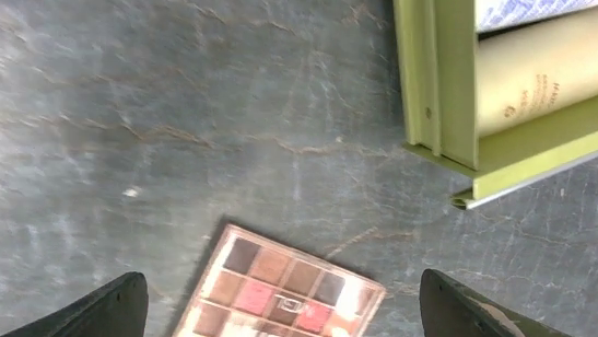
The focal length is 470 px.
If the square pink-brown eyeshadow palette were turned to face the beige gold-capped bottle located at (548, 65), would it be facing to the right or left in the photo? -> right
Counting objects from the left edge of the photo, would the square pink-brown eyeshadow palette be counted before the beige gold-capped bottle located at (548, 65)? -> yes
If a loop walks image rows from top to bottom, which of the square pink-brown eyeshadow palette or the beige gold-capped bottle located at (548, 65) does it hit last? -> the square pink-brown eyeshadow palette
